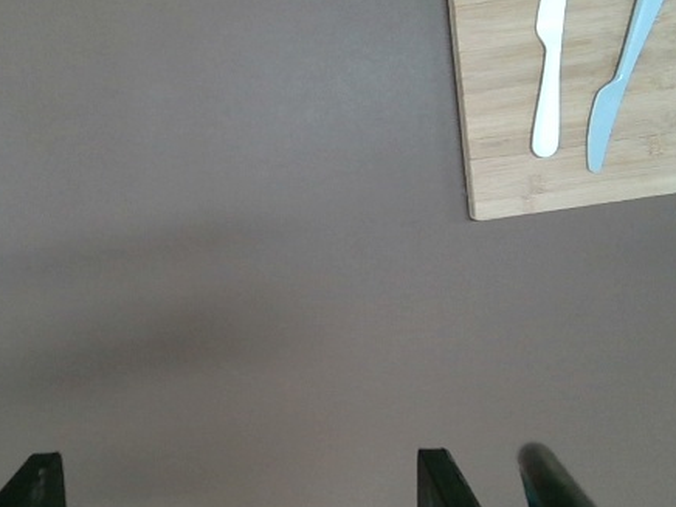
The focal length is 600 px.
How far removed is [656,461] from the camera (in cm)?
62.3

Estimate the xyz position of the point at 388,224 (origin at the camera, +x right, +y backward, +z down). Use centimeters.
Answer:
(4.5, -55.6, -2.7)

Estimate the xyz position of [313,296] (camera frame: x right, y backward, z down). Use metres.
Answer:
(-0.023, -0.559, 0.040)

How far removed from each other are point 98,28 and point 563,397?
55.0cm

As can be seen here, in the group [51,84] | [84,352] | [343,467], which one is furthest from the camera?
[343,467]

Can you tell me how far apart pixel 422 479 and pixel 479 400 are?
46.4 centimetres

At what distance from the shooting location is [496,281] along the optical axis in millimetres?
575

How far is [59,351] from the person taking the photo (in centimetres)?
54.2

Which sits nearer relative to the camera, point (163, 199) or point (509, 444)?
point (163, 199)

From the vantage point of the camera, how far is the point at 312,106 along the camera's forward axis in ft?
1.744

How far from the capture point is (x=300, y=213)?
21.48 inches

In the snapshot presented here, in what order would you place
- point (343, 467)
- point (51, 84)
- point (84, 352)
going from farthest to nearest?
1. point (343, 467)
2. point (84, 352)
3. point (51, 84)

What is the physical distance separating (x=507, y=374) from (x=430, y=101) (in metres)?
0.268

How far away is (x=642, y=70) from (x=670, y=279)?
0.196m

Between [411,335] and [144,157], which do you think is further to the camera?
[411,335]

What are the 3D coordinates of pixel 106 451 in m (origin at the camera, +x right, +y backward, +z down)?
(-0.224, -0.563, 0.192)

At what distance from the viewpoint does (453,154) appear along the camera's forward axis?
55.1 centimetres

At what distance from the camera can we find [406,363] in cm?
57.9

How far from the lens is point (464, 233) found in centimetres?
56.4

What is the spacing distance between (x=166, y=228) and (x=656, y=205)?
450 mm

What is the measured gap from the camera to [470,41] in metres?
0.525

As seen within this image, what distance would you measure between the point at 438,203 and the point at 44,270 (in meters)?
0.367

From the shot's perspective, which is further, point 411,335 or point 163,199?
point 411,335
